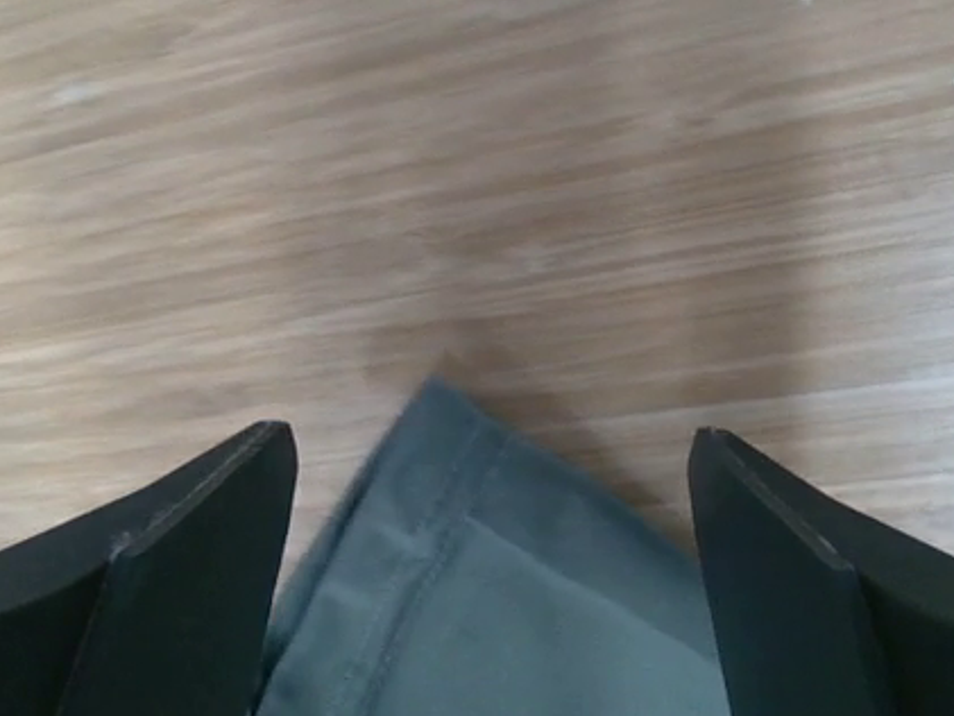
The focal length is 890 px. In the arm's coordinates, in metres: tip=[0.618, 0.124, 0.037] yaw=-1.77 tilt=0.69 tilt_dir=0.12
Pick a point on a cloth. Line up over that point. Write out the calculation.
Cloth: pixel (495, 692)
Spot straight below the gripper: (504, 418)
Gap right in the picture ≈ 0.000 m
Gap up in the picture ≈ -0.053 m
Picture right, in the arm's axes = (cos(yaw), sin(yaw)) = (cos(-1.77), sin(-1.77)) = (-0.198, -0.980)
Picture up, in the arm's axes = (-sin(yaw), cos(yaw)) = (0.980, -0.198)
Move = gap right × picture right + gap up × picture up = 0.000 × (-0.198, -0.980) + (-0.053) × (0.980, -0.198) = (-0.052, 0.010) m
Target = tip + move = (0.618, 0.124) + (-0.052, 0.010) = (0.566, 0.134) m
Length of the move = √((-0.052)² + 0.010²) = 0.053 m
Lined up already (within 0.02 m)? 0.053 ≥ 0.02, so no
